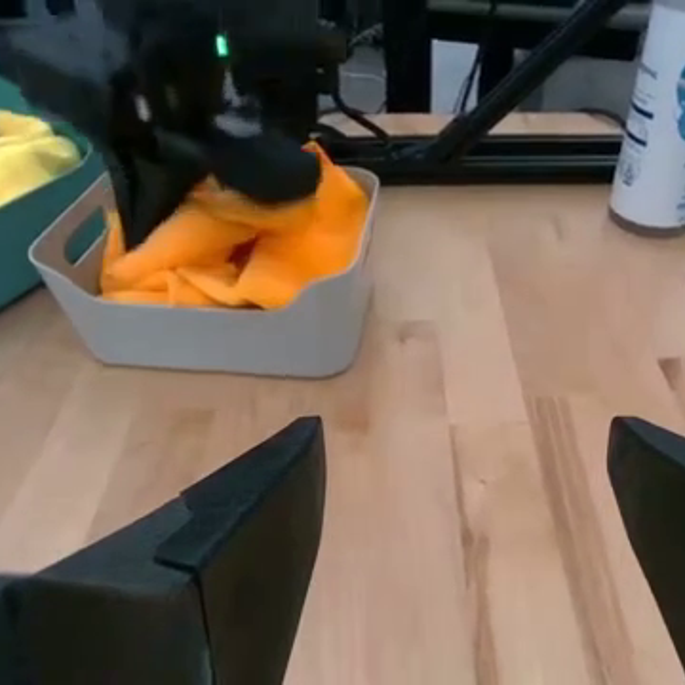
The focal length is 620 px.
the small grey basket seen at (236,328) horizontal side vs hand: left
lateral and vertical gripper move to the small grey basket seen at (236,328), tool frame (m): 0.11 to the left and 0.06 down
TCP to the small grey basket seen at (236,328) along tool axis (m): 0.25
